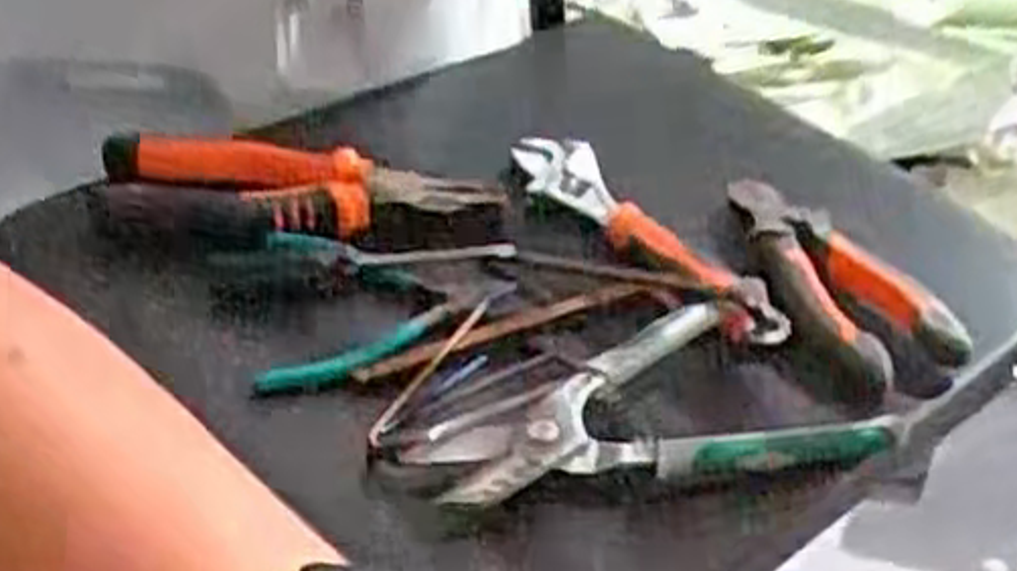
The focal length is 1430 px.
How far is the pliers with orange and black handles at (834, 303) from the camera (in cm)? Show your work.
Edge pixels: (727, 184), (954, 370)
Physical size across the view ≈ 13.2 cm
Size in the image = sqrt((954 - 727)^2 + (370 - 184)^2) = 293 px
Depth = focal length * physical size / size in the image = 1430 * 13.2 / 293 = 64.4 cm
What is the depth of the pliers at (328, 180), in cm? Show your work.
Edge pixels: (107, 182), (504, 198)
Physical size across the view ≈ 19.0 cm
Size in the image = sqrt((504 - 107)^2 + (198 - 182)^2) = 397 px
Depth = focal length * physical size / size in the image = 1430 * 19.0 / 397 = 68.4 cm
